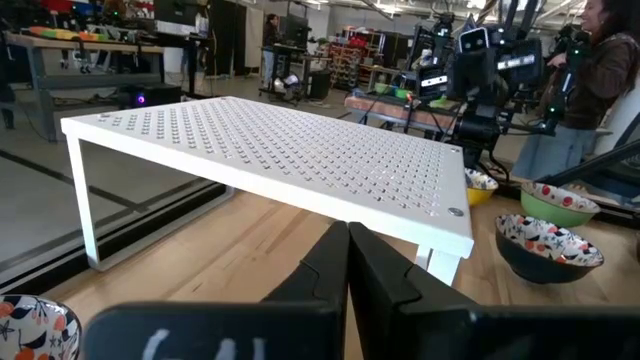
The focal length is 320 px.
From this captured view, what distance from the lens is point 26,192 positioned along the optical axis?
6.450 ft

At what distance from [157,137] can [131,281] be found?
162mm

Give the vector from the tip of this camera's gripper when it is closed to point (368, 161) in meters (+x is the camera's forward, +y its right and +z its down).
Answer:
(0.172, 0.030, -0.038)

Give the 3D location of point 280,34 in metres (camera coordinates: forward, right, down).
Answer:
(4.092, -0.534, -1.886)

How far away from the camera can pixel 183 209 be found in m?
0.455

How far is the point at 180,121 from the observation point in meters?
0.306

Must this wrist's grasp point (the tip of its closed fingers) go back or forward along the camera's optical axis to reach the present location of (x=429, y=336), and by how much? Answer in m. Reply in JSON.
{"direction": "back", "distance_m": 0.061}

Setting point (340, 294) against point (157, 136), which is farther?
point (157, 136)

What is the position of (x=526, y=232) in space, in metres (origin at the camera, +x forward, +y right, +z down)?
(0.498, 0.316, 0.076)

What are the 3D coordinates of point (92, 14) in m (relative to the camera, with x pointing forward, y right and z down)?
(2.629, -1.888, -1.385)

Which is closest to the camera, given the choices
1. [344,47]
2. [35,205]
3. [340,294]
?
[340,294]

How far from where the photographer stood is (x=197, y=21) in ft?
10.959

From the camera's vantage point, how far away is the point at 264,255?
394mm

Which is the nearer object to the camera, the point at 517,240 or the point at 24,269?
the point at 24,269

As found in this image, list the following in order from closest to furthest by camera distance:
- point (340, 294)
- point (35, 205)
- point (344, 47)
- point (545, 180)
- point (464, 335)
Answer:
point (464, 335)
point (340, 294)
point (545, 180)
point (35, 205)
point (344, 47)

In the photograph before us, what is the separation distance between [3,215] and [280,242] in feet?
6.916

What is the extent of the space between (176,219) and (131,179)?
2141mm

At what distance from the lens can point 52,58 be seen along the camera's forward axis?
2.672 metres

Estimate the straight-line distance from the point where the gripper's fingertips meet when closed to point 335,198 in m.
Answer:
0.093

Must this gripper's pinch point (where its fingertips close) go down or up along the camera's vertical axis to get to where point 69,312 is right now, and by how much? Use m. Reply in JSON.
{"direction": "down", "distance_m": 0.067}

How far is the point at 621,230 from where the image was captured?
66.0 cm

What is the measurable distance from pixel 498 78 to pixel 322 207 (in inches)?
17.56

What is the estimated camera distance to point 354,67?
14.132 ft

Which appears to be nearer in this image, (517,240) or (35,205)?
(517,240)

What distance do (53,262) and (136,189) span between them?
2.049 meters

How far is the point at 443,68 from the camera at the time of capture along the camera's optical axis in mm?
557

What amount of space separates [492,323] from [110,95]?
12.809 feet
